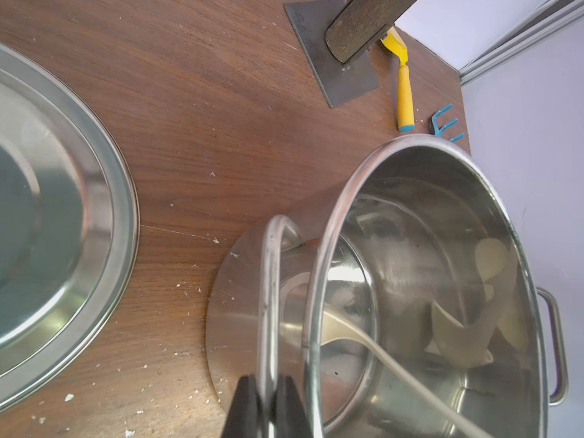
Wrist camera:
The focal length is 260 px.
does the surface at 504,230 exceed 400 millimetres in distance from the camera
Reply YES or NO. NO
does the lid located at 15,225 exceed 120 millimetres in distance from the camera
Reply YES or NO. YES
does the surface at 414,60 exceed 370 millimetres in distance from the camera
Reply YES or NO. YES
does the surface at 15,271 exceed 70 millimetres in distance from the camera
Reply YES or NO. YES
